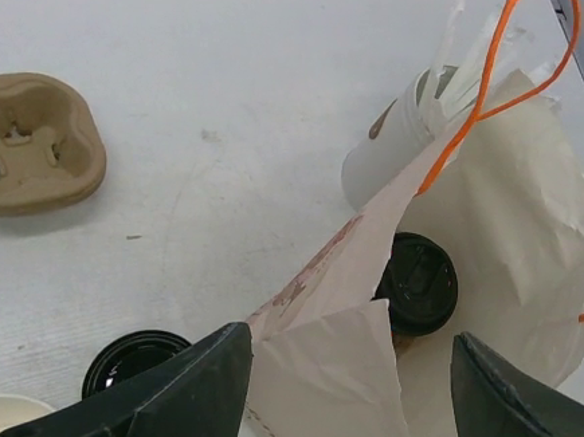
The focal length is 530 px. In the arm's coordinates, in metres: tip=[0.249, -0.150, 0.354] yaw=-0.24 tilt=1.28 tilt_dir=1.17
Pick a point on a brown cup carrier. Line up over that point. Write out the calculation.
Brown cup carrier: pixel (22, 148)
Going straight down, the gripper lands at: (176, 426)
Error right in the picture: about -0.151 m
Error up in the picture: about 0.209 m
Picture right, in the arm's axes = (cos(yaw), sin(yaw)) = (cos(-0.24), sin(-0.24)) = (0.971, -0.238)
Picture up, in the arm's axes = (-sin(yaw), cos(yaw)) = (0.238, 0.971)
Move = error right * picture right + error up * picture up = -0.151 * (0.971, -0.238) + 0.209 * (0.238, 0.971) = (-0.097, 0.239) m
Target = tip + move = (0.249, -0.150) + (-0.097, 0.239) = (0.152, 0.089) m
Distance to move = sqrt((-0.097)^2 + 0.239^2) = 0.258 m
Lined up already (within 0.02 m)? 0.258 >= 0.02, so no
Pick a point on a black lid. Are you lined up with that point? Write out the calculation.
Black lid: pixel (418, 286)
Going straight down, the gripper lands at: (176, 426)
Error right in the picture: about 0.159 m
Error up in the picture: about 0.110 m
Picture right, in the arm's axes = (cos(yaw), sin(yaw)) = (cos(-0.24), sin(-0.24)) = (0.971, -0.238)
Picture up, in the arm's axes = (-sin(yaw), cos(yaw)) = (0.238, 0.971)
Move = error right * picture right + error up * picture up = 0.159 * (0.971, -0.238) + 0.110 * (0.238, 0.971) = (0.181, 0.069) m
Target = tip + move = (0.249, -0.150) + (0.181, 0.069) = (0.430, -0.081) m
Distance to move = sqrt(0.181^2 + 0.069^2) = 0.194 m
Lined up (within 0.02 m)? 0.194 >= 0.02, so no
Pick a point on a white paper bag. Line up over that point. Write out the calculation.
White paper bag: pixel (349, 413)
Going straight down, the gripper lands at: (176, 426)
Error right in the picture: about 0.067 m
Error up in the picture: about -0.004 m
Picture right, in the arm's axes = (cos(yaw), sin(yaw)) = (cos(-0.24), sin(-0.24)) = (0.971, -0.238)
Picture up, in the arm's axes = (-sin(yaw), cos(yaw)) = (0.238, 0.971)
Move = error right * picture right + error up * picture up = 0.067 * (0.971, -0.238) + (-0.004) * (0.238, 0.971) = (0.064, -0.020) m
Target = tip + move = (0.249, -0.150) + (0.064, -0.020) = (0.313, -0.170) m
Distance to move = sqrt(0.064^2 + (-0.020)^2) = 0.067 m
Lined up already (within 0.02 m)? 0.067 >= 0.02, so no
